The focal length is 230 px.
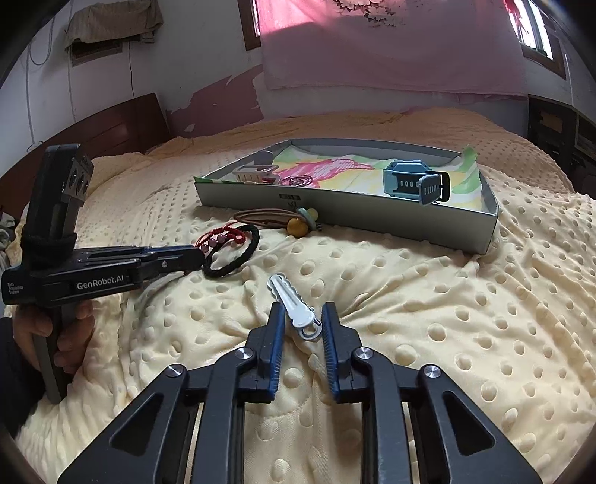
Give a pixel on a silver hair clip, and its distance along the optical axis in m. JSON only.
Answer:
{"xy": [294, 305], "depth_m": 0.125}

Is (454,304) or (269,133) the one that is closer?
(454,304)

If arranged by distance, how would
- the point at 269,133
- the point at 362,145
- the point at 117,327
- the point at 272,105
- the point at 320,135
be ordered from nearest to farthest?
the point at 117,327 → the point at 362,145 → the point at 320,135 → the point at 269,133 → the point at 272,105

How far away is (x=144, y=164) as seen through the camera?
0.770 m

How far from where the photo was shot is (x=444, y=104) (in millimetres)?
722

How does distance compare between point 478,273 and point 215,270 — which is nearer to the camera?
point 478,273

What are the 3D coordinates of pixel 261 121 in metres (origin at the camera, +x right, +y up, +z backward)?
(-0.227, 0.763, -1.177)

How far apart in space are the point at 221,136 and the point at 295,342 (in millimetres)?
1316

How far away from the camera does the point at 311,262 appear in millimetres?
151

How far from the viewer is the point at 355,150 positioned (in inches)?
14.99

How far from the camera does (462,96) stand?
647 mm

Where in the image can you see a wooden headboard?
[111,130]

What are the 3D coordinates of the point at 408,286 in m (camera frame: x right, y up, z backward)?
(0.060, -0.020, -0.117)

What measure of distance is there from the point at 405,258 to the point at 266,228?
125mm

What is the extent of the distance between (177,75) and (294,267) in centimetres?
179.1

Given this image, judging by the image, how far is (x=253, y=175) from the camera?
27.1 centimetres

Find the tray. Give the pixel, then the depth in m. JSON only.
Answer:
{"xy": [372, 216], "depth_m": 0.173}

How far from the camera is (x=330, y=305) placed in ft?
0.379

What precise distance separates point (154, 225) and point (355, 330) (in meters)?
0.301

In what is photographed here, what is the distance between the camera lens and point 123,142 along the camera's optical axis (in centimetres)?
105.5
